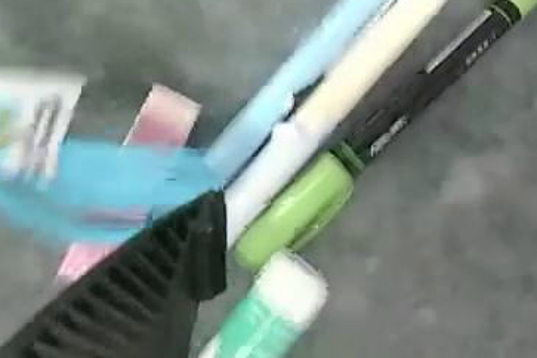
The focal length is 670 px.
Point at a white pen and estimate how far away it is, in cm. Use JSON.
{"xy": [295, 139], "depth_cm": 20.4}
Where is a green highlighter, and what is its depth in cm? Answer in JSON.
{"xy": [318, 194], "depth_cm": 20.4}
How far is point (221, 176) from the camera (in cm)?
20.3
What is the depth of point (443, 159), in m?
0.216
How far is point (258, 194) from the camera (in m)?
0.203
